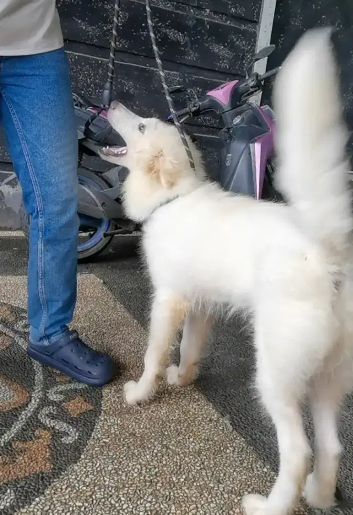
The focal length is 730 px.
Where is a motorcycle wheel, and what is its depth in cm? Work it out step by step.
Location: (87, 231)
Endpoints: (83, 260), (90, 171)
Apparent size = √((90 - 83)² + (260 - 171)²) = 89 px
Real size ≈ 43.7 cm
Depth = focal length · real size / apparent size = 730 · 43.7 / 89 = 358.4 cm
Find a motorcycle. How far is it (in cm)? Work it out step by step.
Location: (235, 154)
Endpoints: (23, 224), (272, 113)
Apparent size = √((272 - 23)² + (224 - 113)²) = 273 px
Real size ≈ 125.8 cm
Depth = focal length · real size / apparent size = 730 · 125.8 / 273 = 336.4 cm
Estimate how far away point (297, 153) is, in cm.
177.4
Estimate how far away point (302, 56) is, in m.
1.72
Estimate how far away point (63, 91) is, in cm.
226.3
